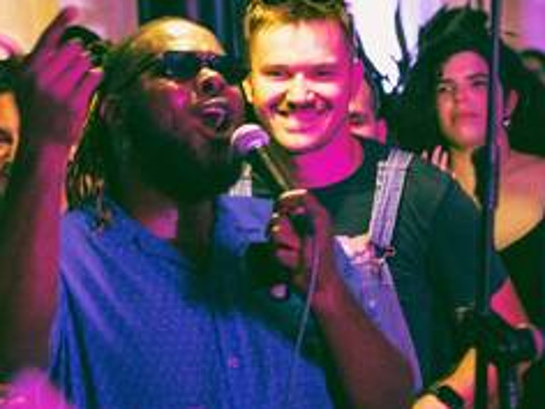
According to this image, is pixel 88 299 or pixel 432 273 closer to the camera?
pixel 88 299

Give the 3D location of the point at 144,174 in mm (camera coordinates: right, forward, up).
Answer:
(-179, 2717, 42)

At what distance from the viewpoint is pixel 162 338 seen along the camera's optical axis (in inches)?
102

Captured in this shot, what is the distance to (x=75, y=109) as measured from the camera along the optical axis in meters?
2.45

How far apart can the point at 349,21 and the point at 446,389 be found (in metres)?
0.65

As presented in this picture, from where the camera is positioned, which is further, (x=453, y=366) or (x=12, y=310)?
(x=453, y=366)

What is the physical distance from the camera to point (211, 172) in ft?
8.84

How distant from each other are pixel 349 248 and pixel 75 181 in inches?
22.1

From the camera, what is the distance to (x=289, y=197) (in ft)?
8.47

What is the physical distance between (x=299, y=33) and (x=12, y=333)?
36.6 inches

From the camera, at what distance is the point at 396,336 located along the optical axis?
3.05 m

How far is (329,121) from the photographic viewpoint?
3236 mm

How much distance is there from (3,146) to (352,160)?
1934 mm

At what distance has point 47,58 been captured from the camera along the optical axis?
2.48 metres

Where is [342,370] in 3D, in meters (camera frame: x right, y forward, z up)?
(0.09, 2.62, -0.22)

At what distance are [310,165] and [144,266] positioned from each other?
2.33ft

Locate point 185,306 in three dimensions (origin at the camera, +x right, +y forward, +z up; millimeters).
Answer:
(-117, 2622, -137)

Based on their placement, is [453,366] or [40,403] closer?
[40,403]

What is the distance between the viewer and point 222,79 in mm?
2736

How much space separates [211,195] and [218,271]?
108 millimetres

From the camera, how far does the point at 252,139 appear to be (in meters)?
2.60
